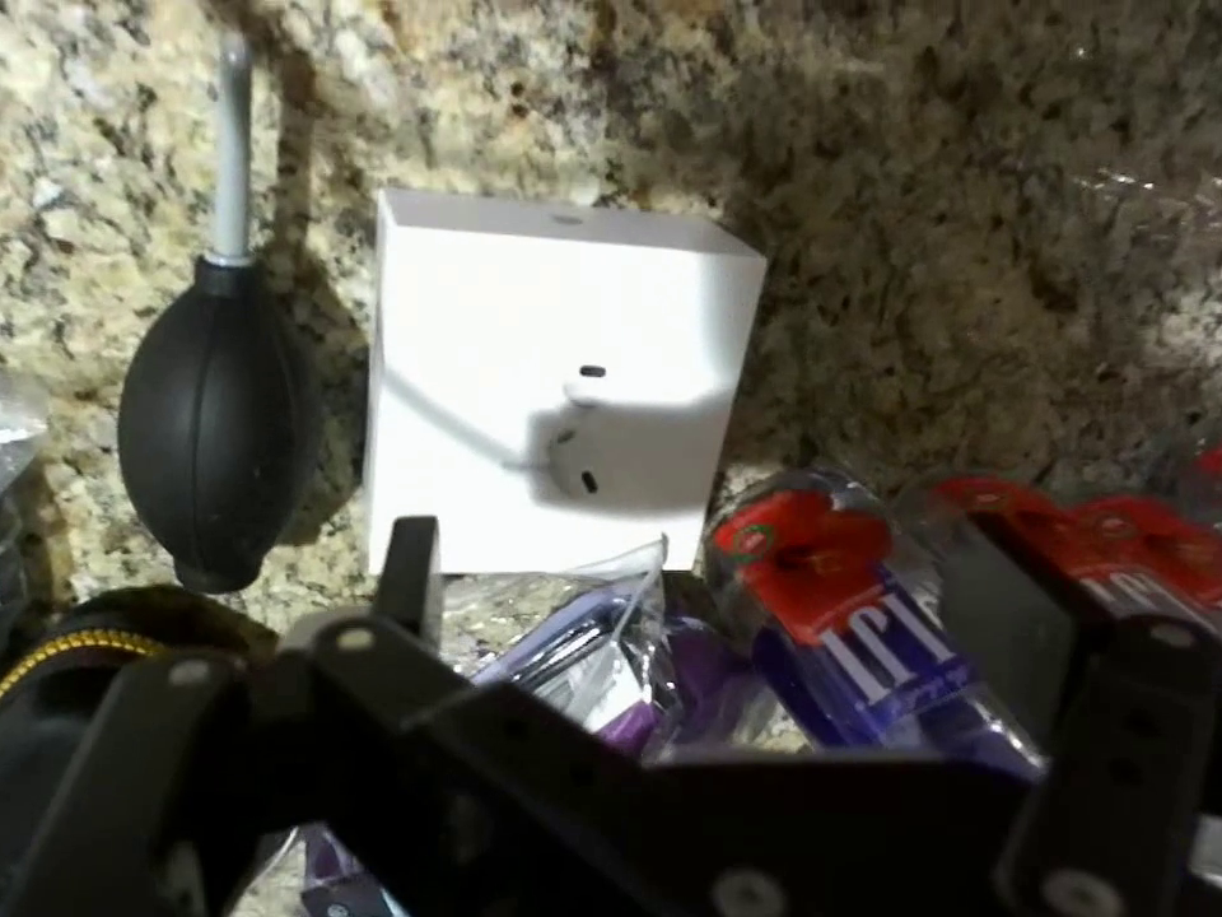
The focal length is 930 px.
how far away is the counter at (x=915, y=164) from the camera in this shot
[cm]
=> 29.8 cm
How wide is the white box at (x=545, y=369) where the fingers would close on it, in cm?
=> 10.3 cm
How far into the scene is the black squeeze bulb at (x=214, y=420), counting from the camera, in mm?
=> 238 mm
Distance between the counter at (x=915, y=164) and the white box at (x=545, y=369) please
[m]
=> 0.147 m
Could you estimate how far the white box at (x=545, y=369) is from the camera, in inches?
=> 9.8 in
